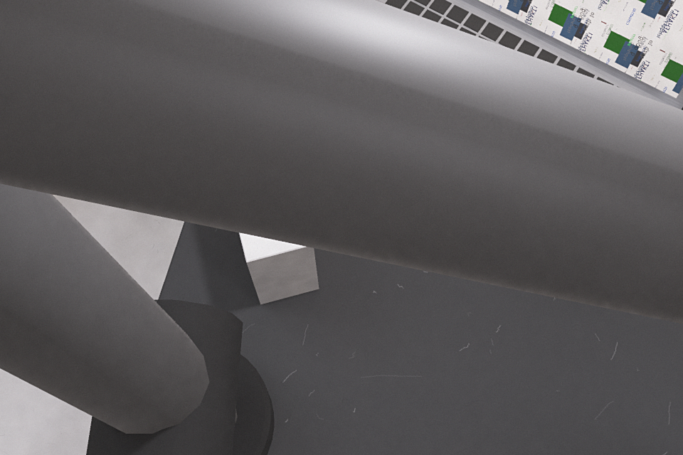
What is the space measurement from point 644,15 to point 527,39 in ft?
0.362

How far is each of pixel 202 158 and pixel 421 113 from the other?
5.4 centimetres

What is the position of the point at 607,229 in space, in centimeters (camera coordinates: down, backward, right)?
(0.1, -22.7, 7.5)

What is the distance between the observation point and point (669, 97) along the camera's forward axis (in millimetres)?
727

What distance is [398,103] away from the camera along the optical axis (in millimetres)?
195

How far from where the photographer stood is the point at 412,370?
64.9cm

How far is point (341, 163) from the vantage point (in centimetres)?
19.3

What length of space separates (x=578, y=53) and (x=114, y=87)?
0.653 meters

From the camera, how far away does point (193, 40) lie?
0.174 metres

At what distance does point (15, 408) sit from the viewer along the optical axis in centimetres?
142.9

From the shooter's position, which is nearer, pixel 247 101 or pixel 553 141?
pixel 247 101

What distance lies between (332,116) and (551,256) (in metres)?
0.080

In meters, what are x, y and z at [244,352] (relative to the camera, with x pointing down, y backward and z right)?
(0.102, -0.657, -0.079)

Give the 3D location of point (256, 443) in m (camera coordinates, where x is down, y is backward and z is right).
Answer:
(0.158, -0.593, -0.062)

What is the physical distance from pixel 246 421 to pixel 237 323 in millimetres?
99

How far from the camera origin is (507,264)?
22.9 cm

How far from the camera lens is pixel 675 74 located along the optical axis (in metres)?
0.710

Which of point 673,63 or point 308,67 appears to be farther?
point 673,63

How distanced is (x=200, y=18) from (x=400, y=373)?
506mm

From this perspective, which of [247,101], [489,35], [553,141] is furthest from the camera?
[489,35]

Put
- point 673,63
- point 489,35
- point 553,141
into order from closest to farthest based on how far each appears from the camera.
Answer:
point 553,141, point 673,63, point 489,35

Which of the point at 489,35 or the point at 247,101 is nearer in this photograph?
the point at 247,101

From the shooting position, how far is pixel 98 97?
0.169 metres
